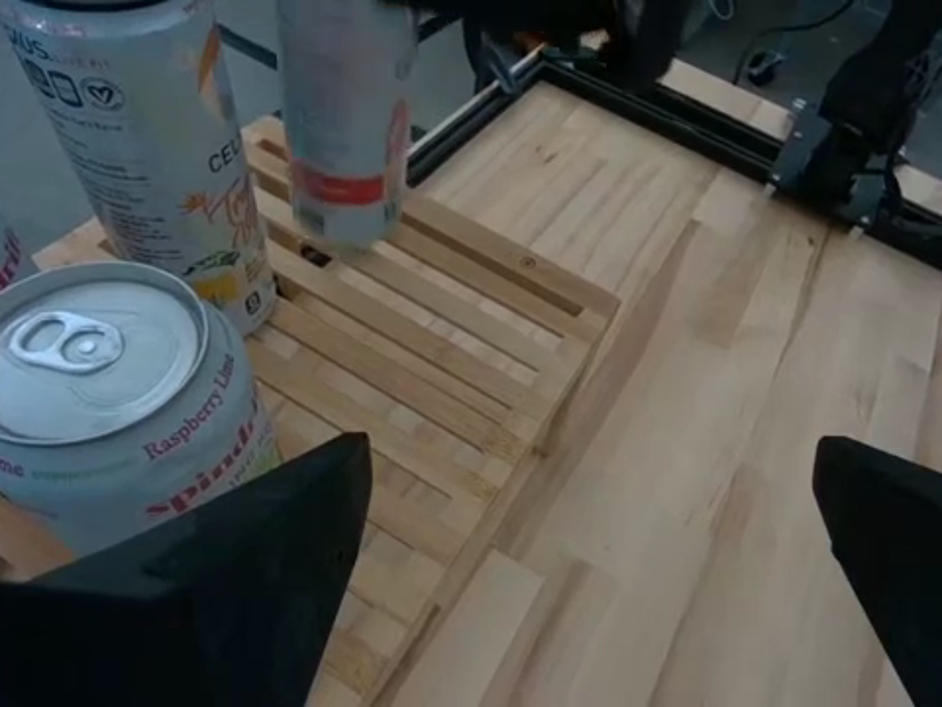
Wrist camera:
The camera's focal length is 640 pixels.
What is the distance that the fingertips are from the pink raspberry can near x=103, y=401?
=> The Euclidean distance from the gripper fingertips to the pink raspberry can near x=103, y=401 is 11.8 centimeters.
